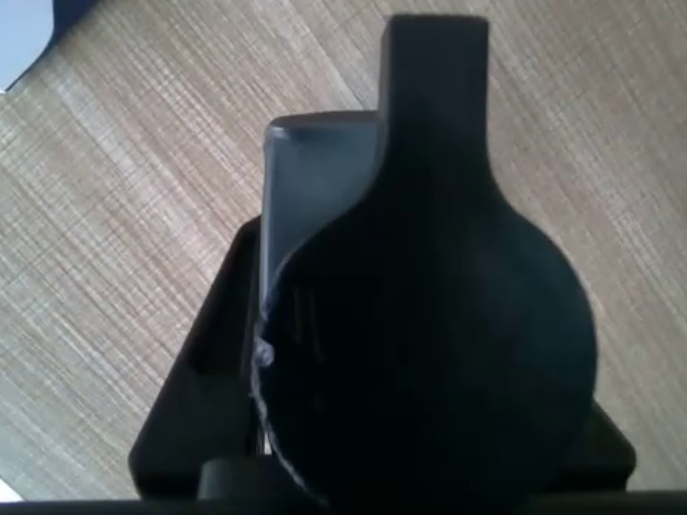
**Question:** what depth is the spot at pixel x=79, y=291 at
**Answer:** 16.2 cm

**Question:** Determine whether the spot at pixel x=66, y=462 is positioned at a distance of less than 10 cm from the camera.
**Answer:** no

**Question:** Depth to the spot at pixel x=60, y=163, please.
**Answer:** 15.4 cm

**Question:** Which one is closer up, the spot at pixel x=647, y=253 or the spot at pixel x=19, y=311?
**Answer:** the spot at pixel x=19, y=311

**Question:** What distance is there between the spot at pixel x=79, y=291 and the spot at pixel x=76, y=451?
**Answer:** 6.4 cm

